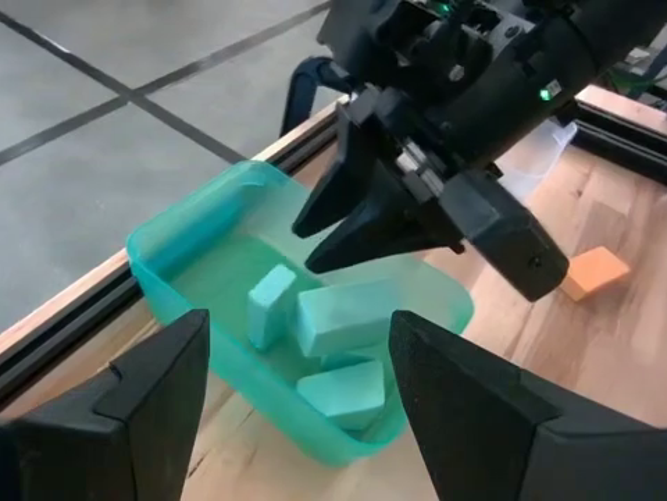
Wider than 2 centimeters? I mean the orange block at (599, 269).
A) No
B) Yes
B) Yes
